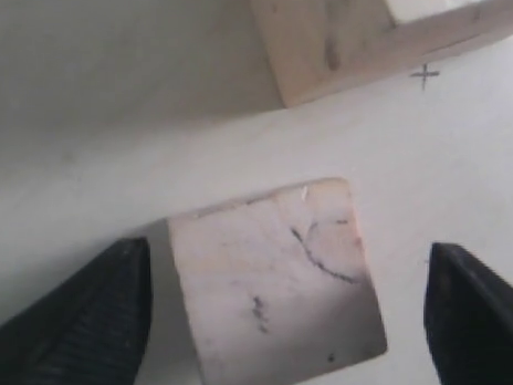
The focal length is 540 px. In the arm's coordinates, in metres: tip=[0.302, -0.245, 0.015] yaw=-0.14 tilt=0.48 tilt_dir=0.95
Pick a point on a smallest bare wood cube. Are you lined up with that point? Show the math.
Smallest bare wood cube: pixel (269, 287)
Where the gripper would land: (297, 280)
Gap right in the image ≈ -0.007 m
Gap up in the image ≈ 0.000 m
Image right, in the arm's axes = (cos(yaw), sin(yaw)) = (cos(-0.14), sin(-0.14)) = (0.990, -0.140)
Image up, in the arm's axes = (-sin(yaw), cos(yaw)) = (0.140, 0.990)
Move = gap right * image right + gap up * image up = -0.007 * (0.990, -0.140) + 0.000 * (0.140, 0.990) = (-0.007, 0.001) m
New position = tip + move = (0.302, -0.245) + (-0.007, 0.001) = (0.295, -0.244) m
Distance to move = sqrt((-0.007)^2 + 0.001^2) = 0.007 m
Lined up (within 0.02 m)? 0.007 < 0.02, so yes
